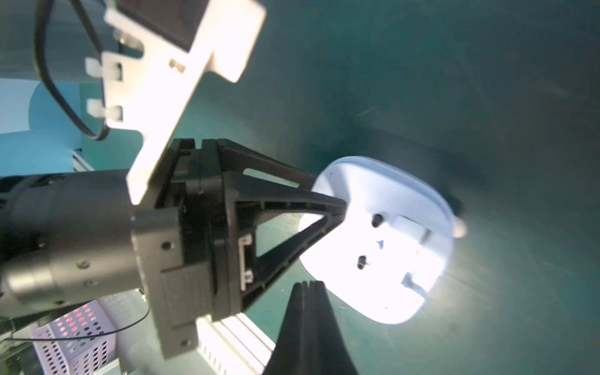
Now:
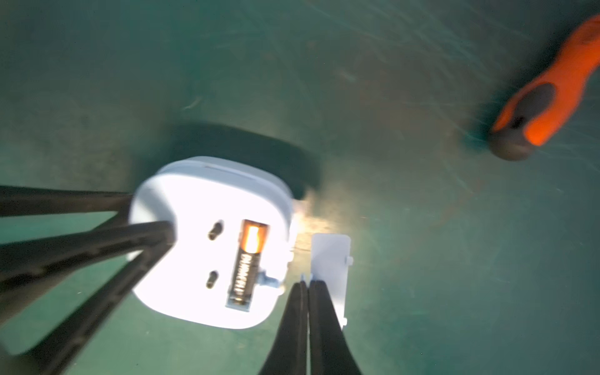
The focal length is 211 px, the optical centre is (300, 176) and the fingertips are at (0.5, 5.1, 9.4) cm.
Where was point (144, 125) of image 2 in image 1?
[323, 125]
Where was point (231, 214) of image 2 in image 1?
[395, 210]
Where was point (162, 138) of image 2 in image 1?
[334, 136]
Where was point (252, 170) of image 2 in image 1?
[414, 177]
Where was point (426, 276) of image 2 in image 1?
out of view
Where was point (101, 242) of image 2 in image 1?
[312, 199]
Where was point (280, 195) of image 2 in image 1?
[444, 206]
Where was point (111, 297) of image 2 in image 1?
[303, 243]
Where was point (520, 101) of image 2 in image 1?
out of view
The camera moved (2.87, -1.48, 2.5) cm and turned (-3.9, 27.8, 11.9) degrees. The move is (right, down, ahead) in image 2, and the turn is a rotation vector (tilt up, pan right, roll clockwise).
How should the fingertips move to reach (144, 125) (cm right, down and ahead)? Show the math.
Same point in image 1: (323, 125)
Lens distortion: small
With the camera's turn undone = (323, 125) rotated by (3.9, -27.8, -11.9) degrees = (202, 112)
Disparity in x = 202 - 144 = 58 px
Pixels from centre = 202 - 300 = -98 px
Depth = (focal length · move right - pixels from centre · move ahead) / disparity = (211 · 2.87 - (-98) · 2.5) / 58 = (605.57 - (-245)) / 58 = 850.57 / 58 = 14.7 cm
Right of the camera ≈ -10.9 cm
Down from the camera ≈ -3.3 cm
From the fingertips = (right, down, depth) - fingertips = (-10.9, -3.3, 14.7) - (0.5, 5.1, 9.4) = (-11.4, -8.4, 5.3) cm
Is that point where the fingertips would close? no
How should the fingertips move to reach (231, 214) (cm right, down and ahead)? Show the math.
Same point in image 1: (395, 210)
Lens distortion: small
With the camera's turn undone = (395, 210) rotated by (3.9, -27.8, -11.9) degrees = (290, 185)
Disparity in x = 290 - 231 = 59 px
Pixels from centre = 290 - 300 = -10 px
Depth = (focal length · move right - pixels from centre · move ahead) / disparity = (211 · 2.87 - (-10) · 2.5) / 59 = (605.57 - (-25)) / 59 = 630.57 / 59 = 10.7 cm
Right of the camera = (x - centre x) · depth / focal length = (231 - 300) · 10.7 / 211 = -3.5 cm
Down from the camera = (y - centre y) · depth / focal length = (214 - 176) · 10.7 / 211 = 1.9 cm
From the fingertips = (right, down, depth) - fingertips = (-3.5, 1.9, 10.7) - (0.5, 5.1, 9.4) = (-4.0, -3.2, 1.3) cm
Is that point where the fingertips would close? no
